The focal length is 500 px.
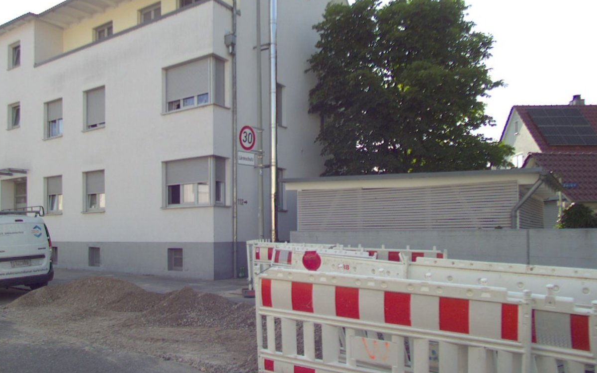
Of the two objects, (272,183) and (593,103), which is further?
(593,103)

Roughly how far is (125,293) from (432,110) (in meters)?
11.2

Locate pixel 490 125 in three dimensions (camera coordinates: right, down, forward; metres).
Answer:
(6.23, -1.94, 17.73)

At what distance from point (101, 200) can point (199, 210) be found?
4681 millimetres

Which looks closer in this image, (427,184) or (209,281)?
(427,184)

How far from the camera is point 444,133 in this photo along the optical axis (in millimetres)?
16710

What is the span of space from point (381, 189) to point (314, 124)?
7912 mm

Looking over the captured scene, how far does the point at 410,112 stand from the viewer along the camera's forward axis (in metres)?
15.0

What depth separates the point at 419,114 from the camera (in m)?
15.6

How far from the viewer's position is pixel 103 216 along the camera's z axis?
50.7 ft

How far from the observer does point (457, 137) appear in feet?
52.6

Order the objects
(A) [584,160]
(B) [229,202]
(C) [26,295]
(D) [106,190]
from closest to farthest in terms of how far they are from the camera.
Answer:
(C) [26,295] < (B) [229,202] < (D) [106,190] < (A) [584,160]

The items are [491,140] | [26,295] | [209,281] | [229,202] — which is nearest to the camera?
[26,295]

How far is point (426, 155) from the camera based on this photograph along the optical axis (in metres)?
16.6

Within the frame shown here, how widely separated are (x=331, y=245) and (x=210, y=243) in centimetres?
370

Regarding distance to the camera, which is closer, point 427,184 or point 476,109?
point 427,184

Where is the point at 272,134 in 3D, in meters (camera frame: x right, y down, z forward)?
(-0.81, -1.50, 14.82)

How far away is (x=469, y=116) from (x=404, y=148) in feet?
9.27

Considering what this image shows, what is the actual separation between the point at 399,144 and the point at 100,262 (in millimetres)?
10549

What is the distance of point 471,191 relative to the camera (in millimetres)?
10426

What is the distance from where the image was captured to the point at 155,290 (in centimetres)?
1086

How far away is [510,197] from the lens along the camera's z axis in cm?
1011

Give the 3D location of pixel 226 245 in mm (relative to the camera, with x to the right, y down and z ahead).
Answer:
(-2021, 1593, 13628)
